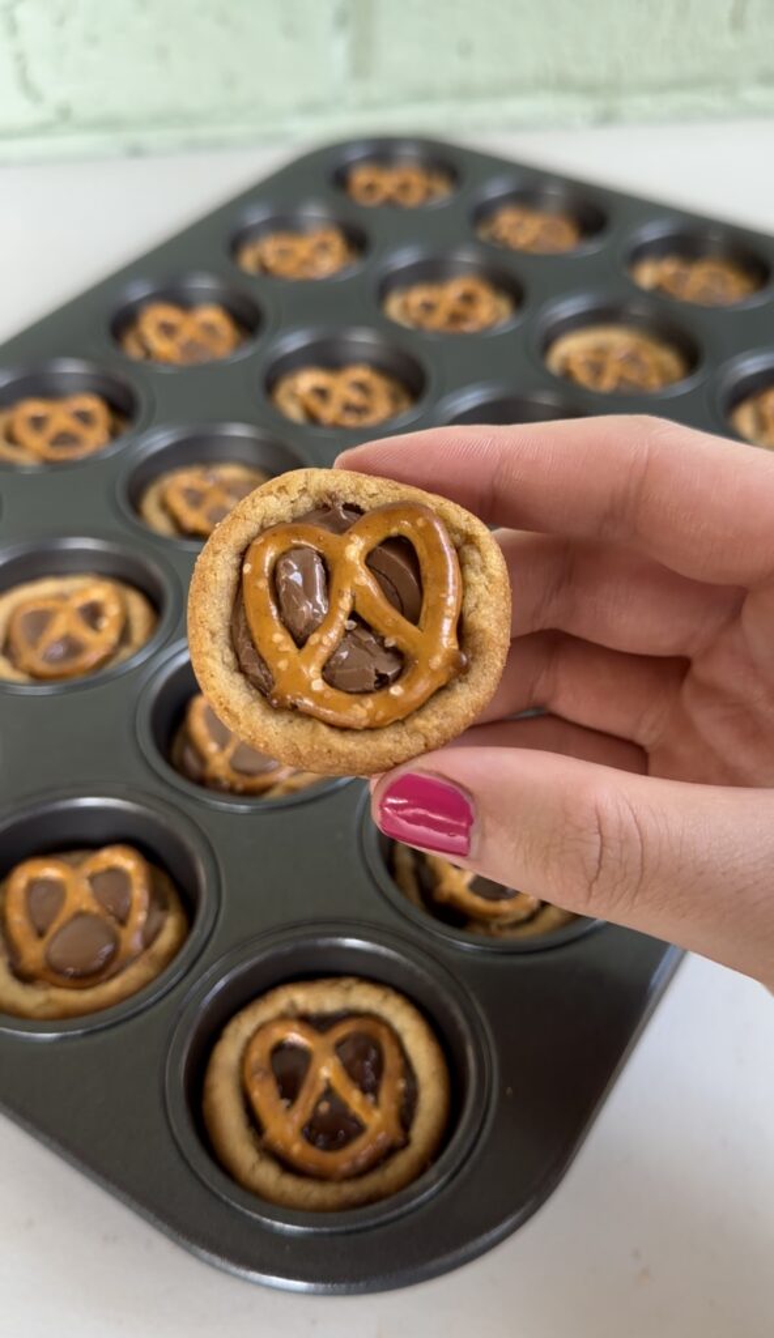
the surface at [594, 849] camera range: 23.6 cm
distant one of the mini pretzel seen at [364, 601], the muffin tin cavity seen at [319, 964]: The muffin tin cavity
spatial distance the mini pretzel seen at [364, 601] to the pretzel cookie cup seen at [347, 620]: 0.3 cm
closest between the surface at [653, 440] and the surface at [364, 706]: The surface at [364, 706]
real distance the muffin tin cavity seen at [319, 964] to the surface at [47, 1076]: 4.9 cm
